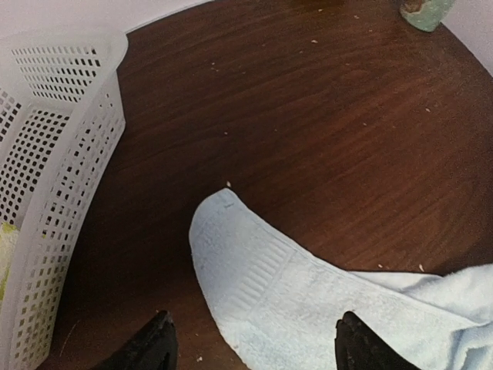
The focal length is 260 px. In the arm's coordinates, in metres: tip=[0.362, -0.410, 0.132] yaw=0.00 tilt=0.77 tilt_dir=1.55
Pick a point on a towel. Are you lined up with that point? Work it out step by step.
Towel: at (276, 298)
Going straight down, the gripper lands at: (251, 305)
Offset right in the picture ~ 0.020 m
Offset up in the picture ~ 0.005 m
Picture right, in the arm's axes = (cos(yaw), sin(yaw)) = (cos(0.00), sin(0.00)) = (1.000, 0.000)
Picture up, in the arm's axes = (-sin(yaw), cos(yaw)) = (0.000, 1.000)
Move = offset right * picture right + offset up * picture up = 0.020 * (1.000, 0.000) + 0.005 * (0.000, 1.000) = (0.020, 0.005) m
Target = tip + move = (0.362, -0.410) + (0.020, 0.005) = (0.382, -0.405) m
Length of the move = sqrt(0.020**2 + 0.005**2) = 0.021 m
Lined up (within 0.02 m)? 0.021 >= 0.02, so no
